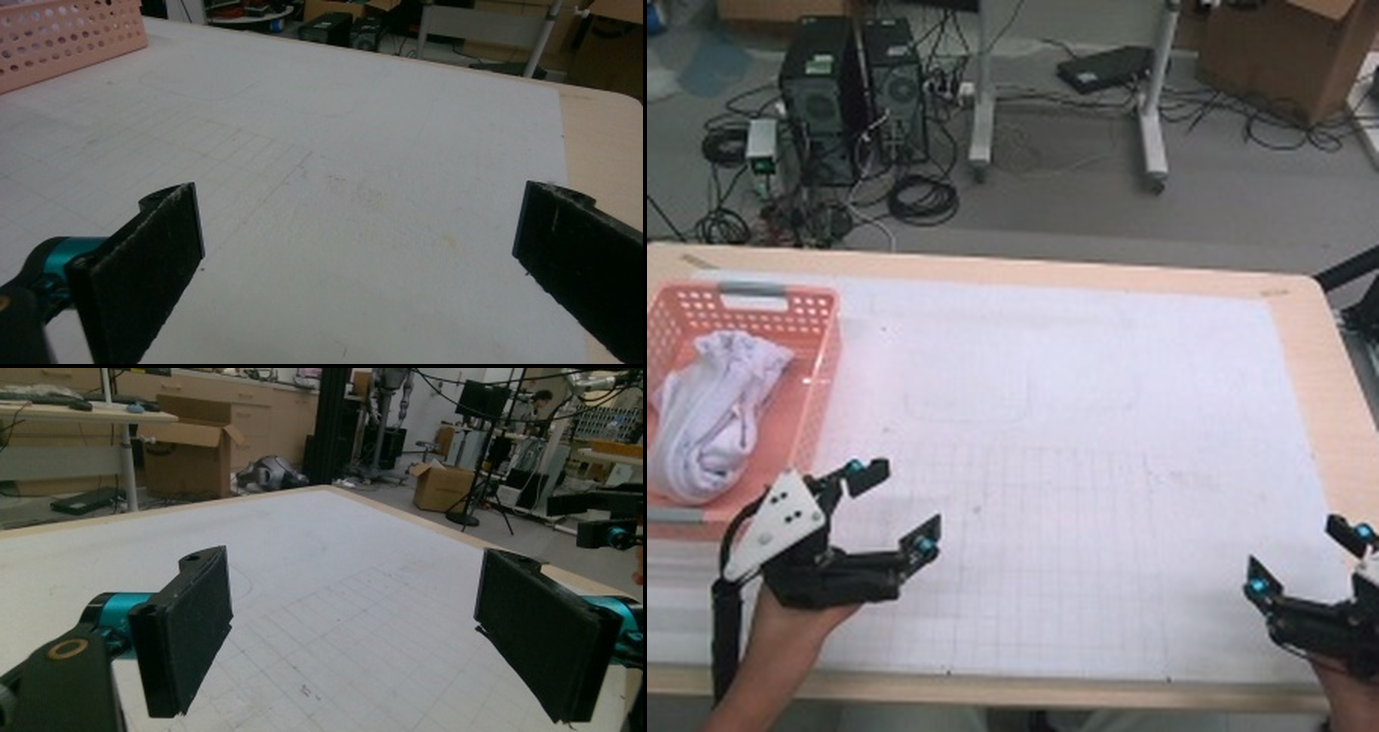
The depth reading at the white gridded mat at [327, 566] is 0.4 m.
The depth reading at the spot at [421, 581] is 0.4 m.
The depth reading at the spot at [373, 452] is 3.7 m.
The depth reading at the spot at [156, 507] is 2.1 m.
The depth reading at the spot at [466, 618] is 0.3 m.
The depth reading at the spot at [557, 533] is 2.8 m.
